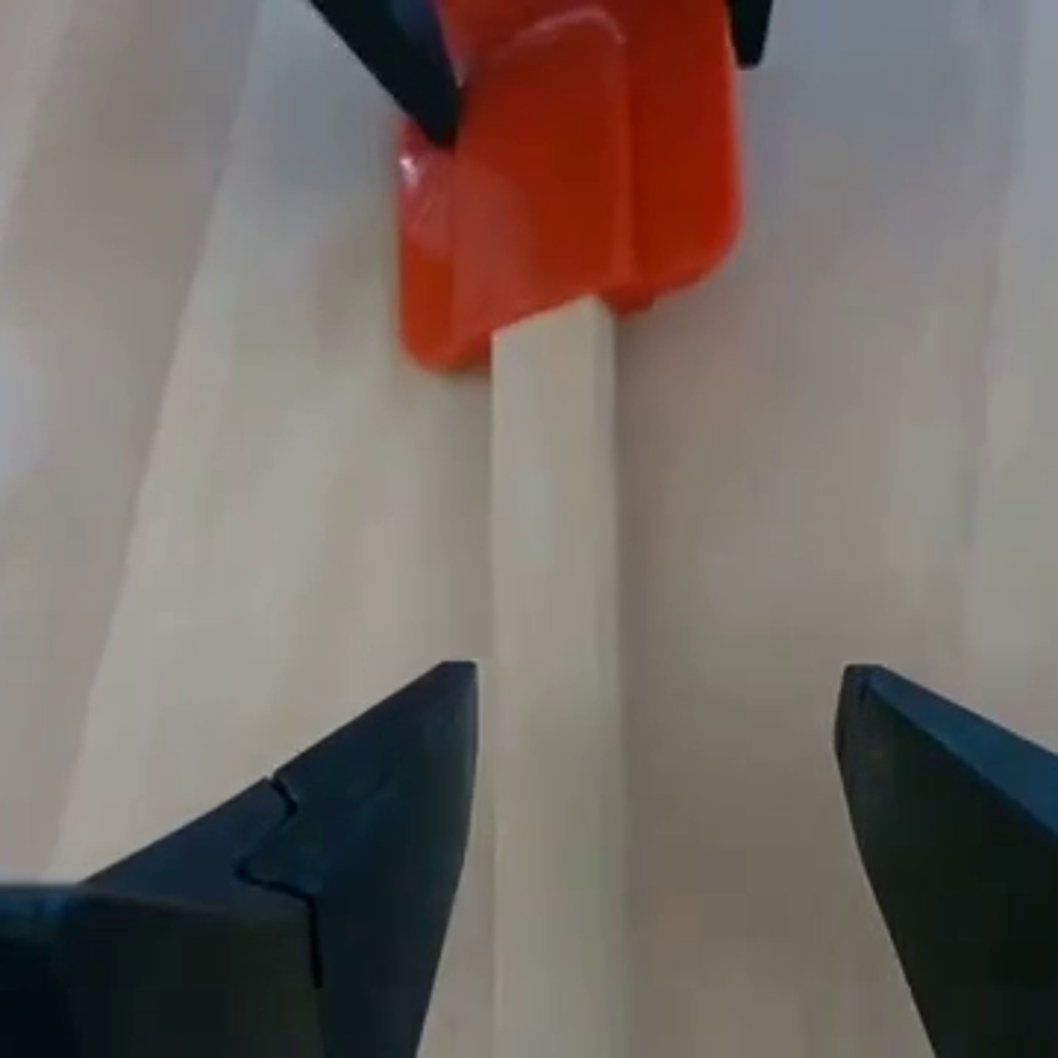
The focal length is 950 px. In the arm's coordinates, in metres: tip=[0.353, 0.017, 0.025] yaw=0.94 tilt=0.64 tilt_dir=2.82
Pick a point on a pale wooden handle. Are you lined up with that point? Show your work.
Pale wooden handle: pixel (565, 351)
Going straight down, the gripper lands at: (689, 722)
Offset right in the image ≈ -0.015 m
Offset up in the image ≈ 0.057 m
Image right, in the arm's axes = (cos(yaw), sin(yaw)) = (cos(0.94), sin(0.94)) = (0.590, 0.808)
Image up, in the arm's axes = (-sin(yaw), cos(yaw)) = (-0.808, 0.590)
Move = offset right · image right + offset up · image up = -0.015 · (0.590, 0.808) + 0.057 · (-0.808, 0.590) = (-0.055, 0.022) m
New position = tip + move = (0.353, 0.017) + (-0.055, 0.022) = (0.298, 0.039) m
Length of the move = √((-0.055)² + 0.022²) = 0.059 m
Lined up (within 0.02 m)? 0.059 ≥ 0.02, so no
